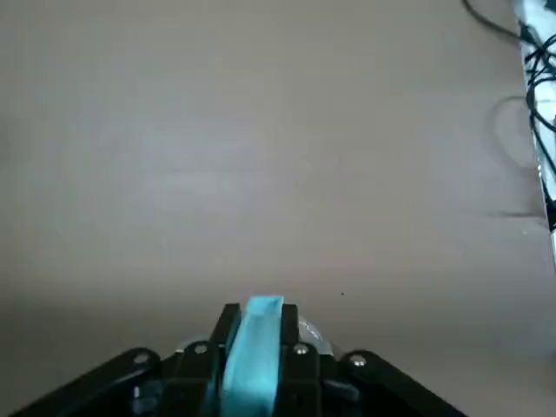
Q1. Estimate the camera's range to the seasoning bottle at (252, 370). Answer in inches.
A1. Somewhere near 4.3 inches.

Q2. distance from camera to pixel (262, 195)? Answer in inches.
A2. Roughly 19.1 inches from the viewpoint.

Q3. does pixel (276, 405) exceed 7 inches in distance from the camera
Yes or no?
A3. no

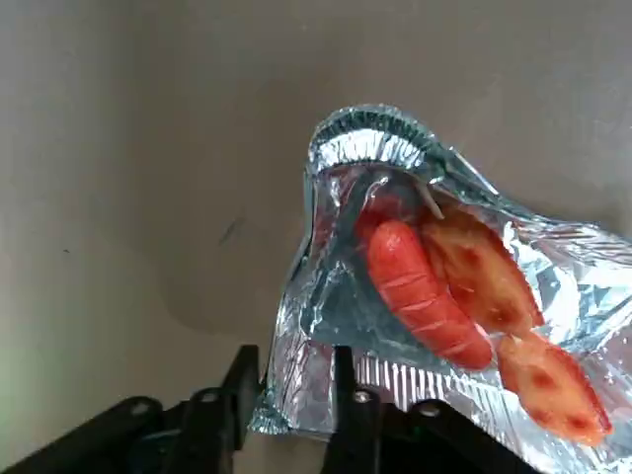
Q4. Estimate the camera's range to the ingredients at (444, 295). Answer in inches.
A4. Somewhere near 7.1 inches.

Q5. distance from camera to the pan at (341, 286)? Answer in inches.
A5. Roughly 7.2 inches from the viewpoint.

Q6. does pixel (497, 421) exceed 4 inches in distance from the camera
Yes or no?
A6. yes

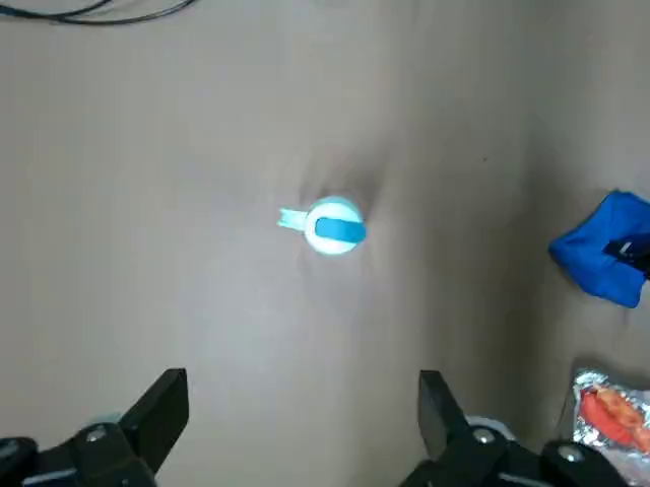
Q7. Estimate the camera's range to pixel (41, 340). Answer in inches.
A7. Somewhere near 25.2 inches.

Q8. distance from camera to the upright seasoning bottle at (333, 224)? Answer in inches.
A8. Roughly 16.3 inches from the viewpoint.

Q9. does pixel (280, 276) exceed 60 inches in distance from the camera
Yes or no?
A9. no

